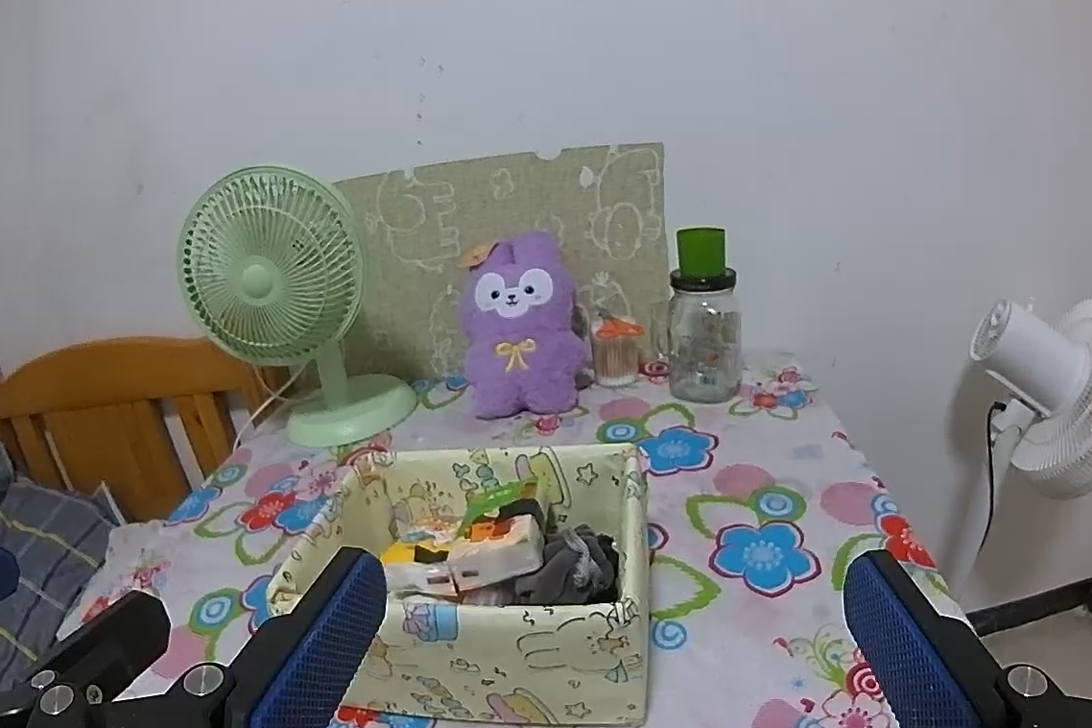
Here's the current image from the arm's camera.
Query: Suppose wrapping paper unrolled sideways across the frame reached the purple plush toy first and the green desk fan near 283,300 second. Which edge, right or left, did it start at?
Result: right
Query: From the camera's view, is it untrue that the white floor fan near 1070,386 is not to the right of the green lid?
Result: yes
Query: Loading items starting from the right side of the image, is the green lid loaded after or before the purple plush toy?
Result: before
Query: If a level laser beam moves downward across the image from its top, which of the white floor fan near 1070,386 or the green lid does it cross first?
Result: the green lid
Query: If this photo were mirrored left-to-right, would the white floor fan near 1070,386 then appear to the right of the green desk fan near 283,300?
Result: no
